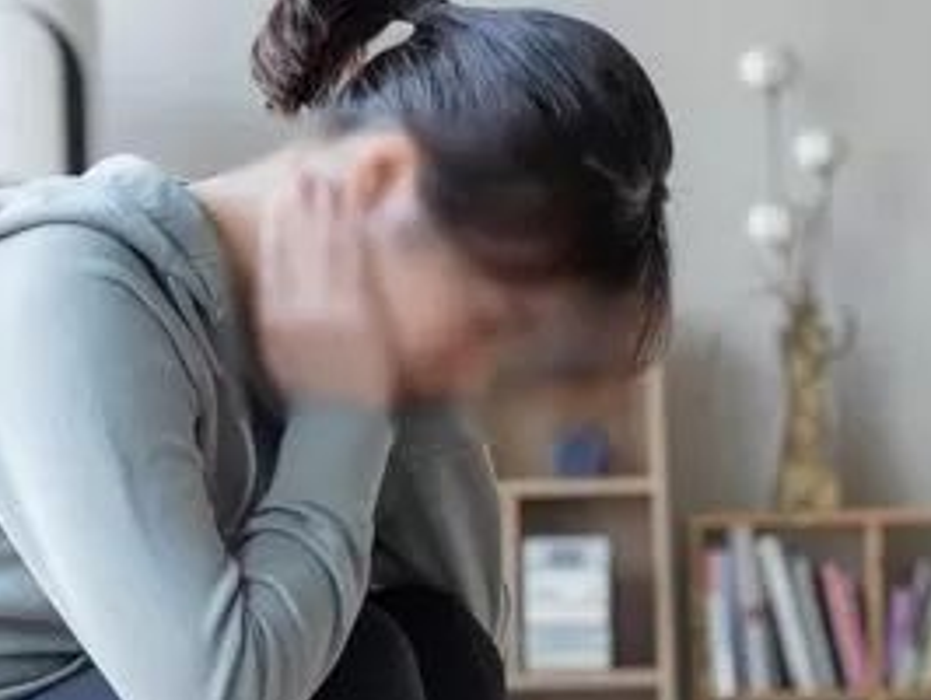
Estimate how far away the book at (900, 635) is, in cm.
525.4
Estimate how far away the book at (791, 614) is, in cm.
525.8
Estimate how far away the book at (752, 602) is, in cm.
525.8
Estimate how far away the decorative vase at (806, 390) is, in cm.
535.2
